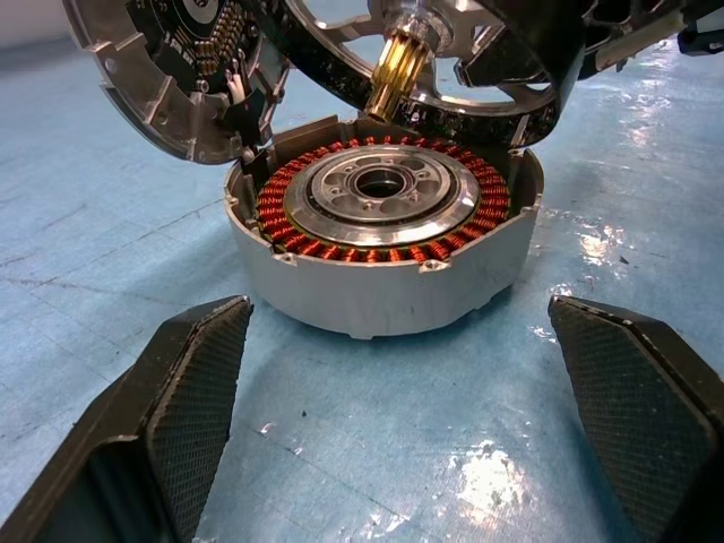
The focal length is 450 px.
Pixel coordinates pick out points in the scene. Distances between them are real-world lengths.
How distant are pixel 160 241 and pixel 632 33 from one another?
0.167 metres

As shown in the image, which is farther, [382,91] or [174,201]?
[174,201]

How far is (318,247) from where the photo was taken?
0.403 feet

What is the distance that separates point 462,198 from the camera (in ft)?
0.436

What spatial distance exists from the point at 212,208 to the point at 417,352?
0.376ft

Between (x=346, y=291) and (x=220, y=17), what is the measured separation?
3.73 inches

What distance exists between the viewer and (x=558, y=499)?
0.092 metres

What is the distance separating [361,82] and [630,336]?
0.349 feet

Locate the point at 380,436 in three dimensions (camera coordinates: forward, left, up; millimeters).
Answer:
(105, -5, -39)

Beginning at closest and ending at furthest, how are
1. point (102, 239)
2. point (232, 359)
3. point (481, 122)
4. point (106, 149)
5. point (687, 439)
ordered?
1. point (687, 439)
2. point (232, 359)
3. point (481, 122)
4. point (102, 239)
5. point (106, 149)

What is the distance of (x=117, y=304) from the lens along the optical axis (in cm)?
14.6

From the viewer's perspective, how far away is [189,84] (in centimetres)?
12.6

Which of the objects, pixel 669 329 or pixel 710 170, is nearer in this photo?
pixel 669 329

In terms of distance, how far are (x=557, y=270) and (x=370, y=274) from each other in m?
0.077

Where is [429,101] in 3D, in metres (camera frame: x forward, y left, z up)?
(0.149, -0.023, 0.058)

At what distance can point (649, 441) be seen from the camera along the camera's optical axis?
6.8 cm

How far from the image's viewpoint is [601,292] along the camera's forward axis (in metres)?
0.138

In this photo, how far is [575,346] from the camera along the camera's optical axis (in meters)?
0.091

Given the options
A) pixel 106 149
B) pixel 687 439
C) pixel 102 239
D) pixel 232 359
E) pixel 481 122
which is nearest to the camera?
pixel 687 439

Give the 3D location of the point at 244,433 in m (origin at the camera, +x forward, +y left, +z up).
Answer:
(0.107, 0.028, -0.039)

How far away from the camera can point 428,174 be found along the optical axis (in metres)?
0.143

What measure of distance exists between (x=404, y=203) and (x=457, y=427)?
0.064 m

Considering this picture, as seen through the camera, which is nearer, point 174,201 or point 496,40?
point 496,40
